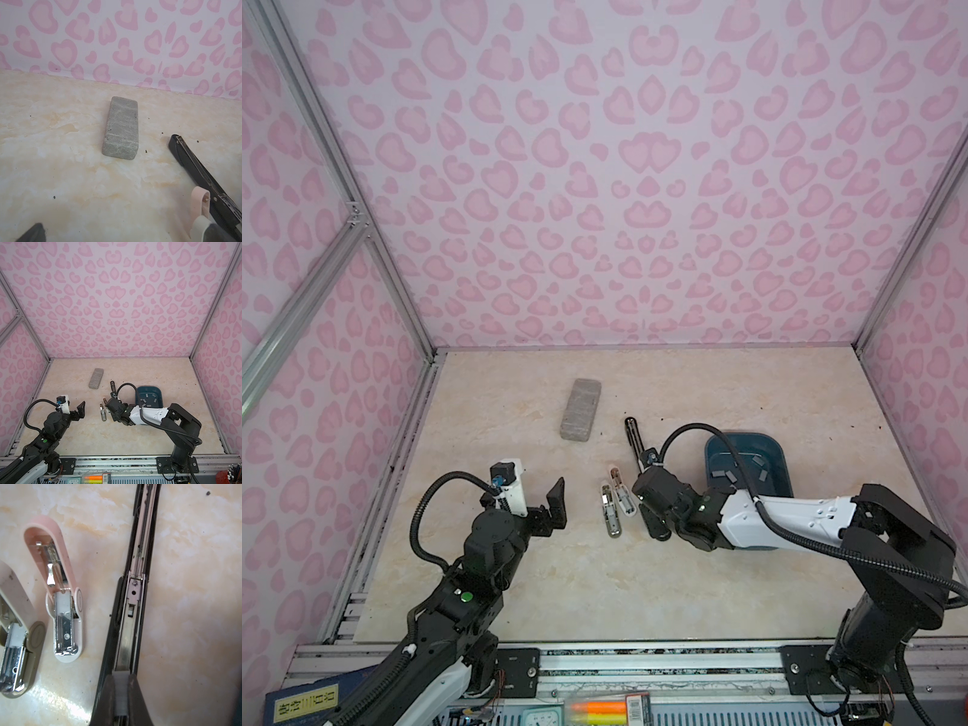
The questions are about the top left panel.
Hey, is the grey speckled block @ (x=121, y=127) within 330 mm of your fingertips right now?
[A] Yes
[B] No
[A]
